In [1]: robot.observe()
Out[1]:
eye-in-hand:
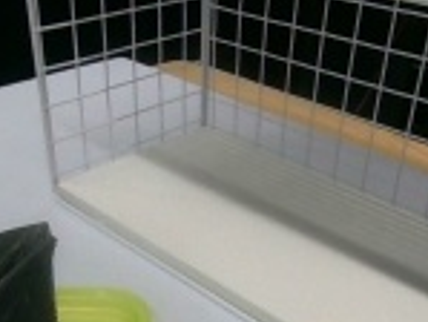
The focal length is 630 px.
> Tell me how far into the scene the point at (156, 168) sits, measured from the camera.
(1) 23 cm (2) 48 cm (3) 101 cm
2
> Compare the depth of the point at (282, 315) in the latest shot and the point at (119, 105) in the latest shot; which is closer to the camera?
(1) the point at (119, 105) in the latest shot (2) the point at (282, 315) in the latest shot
2
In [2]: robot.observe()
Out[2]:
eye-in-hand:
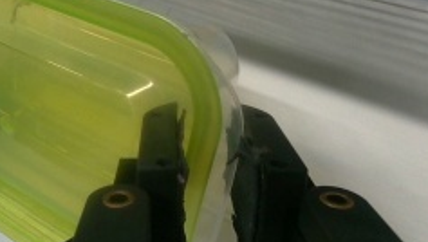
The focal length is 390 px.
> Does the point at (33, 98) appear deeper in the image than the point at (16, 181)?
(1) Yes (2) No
2
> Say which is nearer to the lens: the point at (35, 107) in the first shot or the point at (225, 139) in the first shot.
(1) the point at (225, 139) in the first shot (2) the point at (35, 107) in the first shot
1
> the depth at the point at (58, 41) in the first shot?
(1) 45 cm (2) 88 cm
2
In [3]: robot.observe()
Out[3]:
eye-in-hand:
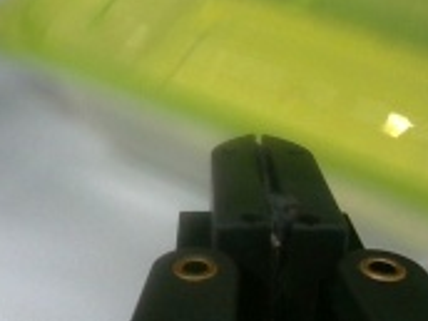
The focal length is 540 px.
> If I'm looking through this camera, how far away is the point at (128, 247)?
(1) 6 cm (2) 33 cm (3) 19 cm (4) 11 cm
3
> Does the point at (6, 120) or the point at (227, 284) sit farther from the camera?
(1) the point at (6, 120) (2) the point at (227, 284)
1
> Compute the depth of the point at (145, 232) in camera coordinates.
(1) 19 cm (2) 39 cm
1
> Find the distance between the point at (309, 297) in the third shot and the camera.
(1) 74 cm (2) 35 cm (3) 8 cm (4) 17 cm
3
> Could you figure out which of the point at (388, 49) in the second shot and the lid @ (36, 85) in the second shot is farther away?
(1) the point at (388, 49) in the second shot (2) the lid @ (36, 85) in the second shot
1
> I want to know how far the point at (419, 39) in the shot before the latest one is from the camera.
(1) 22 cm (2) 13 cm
1
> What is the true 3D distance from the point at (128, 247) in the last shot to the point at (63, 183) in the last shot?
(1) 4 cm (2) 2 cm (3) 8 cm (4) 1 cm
1
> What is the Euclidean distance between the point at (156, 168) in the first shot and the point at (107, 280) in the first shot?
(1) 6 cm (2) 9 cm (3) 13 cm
3
